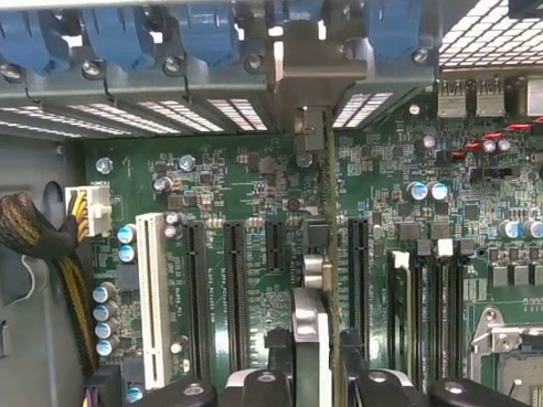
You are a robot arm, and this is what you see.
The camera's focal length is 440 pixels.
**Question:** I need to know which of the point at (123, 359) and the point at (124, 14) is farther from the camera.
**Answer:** point at (123, 359)

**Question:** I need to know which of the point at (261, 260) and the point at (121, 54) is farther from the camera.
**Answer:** point at (261, 260)

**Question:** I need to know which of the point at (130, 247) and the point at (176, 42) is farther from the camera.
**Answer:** point at (130, 247)

